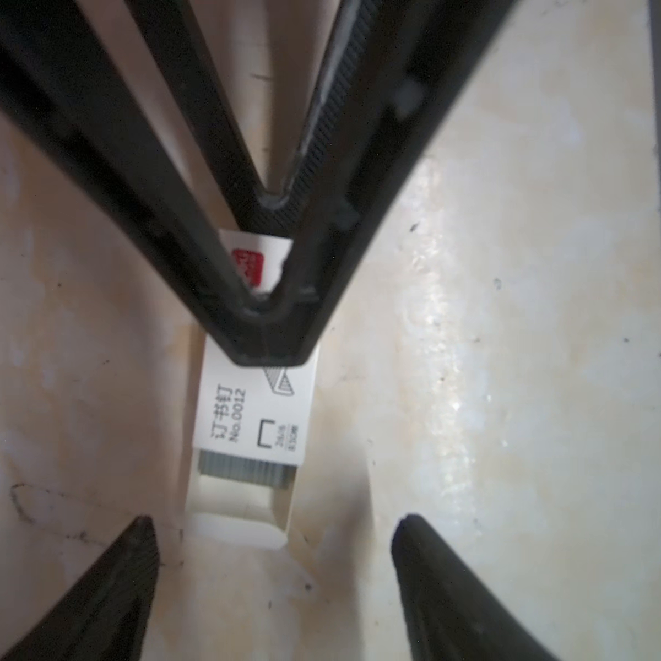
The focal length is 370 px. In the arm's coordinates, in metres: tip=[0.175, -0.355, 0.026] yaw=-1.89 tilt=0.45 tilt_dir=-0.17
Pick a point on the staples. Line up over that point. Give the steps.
Staples: at (245, 466)
Spot straight below the gripper: (276, 523)
Gap right in the image ≈ -0.009 m
Gap up in the image ≈ 0.014 m
Image right, in the arm's axes = (cos(yaw), sin(yaw)) = (cos(-1.89), sin(-1.89)) = (-0.314, -0.949)
Image up, in the arm's axes = (-sin(yaw), cos(yaw)) = (0.949, -0.314)
Move = gap right · image right + gap up · image up = -0.009 · (-0.314, -0.949) + 0.014 · (0.949, -0.314) = (0.016, 0.004) m
New position = tip + move = (0.175, -0.355) + (0.016, 0.004) = (0.191, -0.351) m
Distance to move = √(0.016² + 0.004²) = 0.016 m
Lined up to begin with (within 0.02 m)? 0.016 < 0.02, so yes
